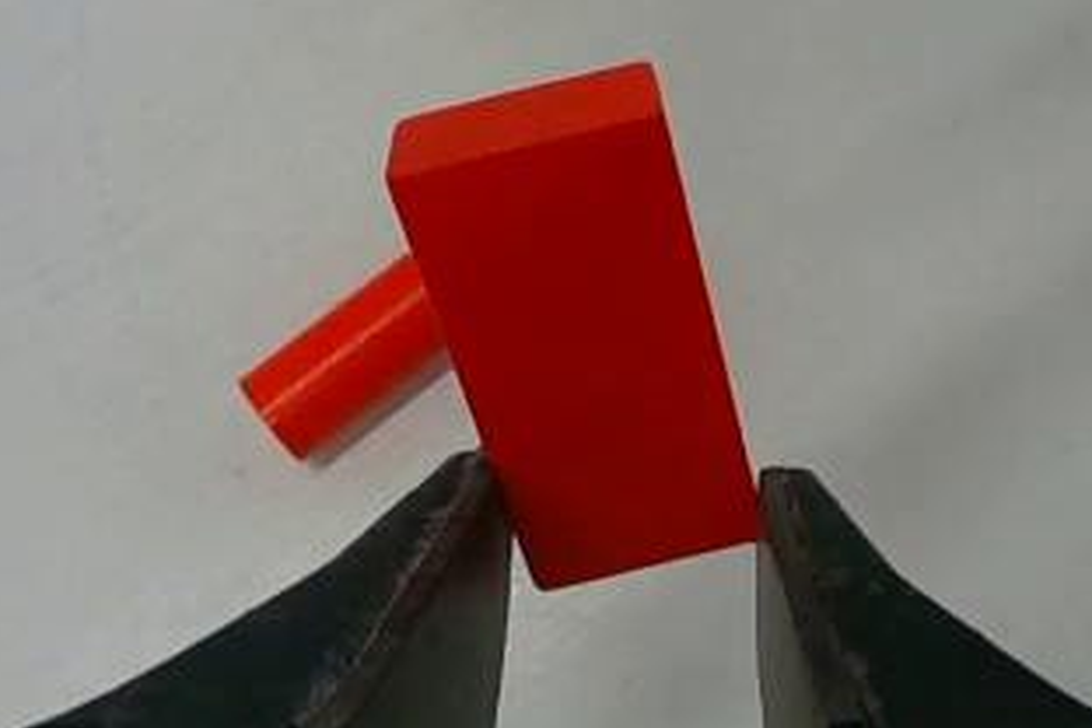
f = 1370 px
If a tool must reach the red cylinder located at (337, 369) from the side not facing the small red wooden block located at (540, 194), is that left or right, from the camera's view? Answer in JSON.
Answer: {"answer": "left"}
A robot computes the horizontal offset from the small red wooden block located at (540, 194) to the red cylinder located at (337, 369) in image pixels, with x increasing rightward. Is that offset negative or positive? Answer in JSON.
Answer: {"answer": "negative"}
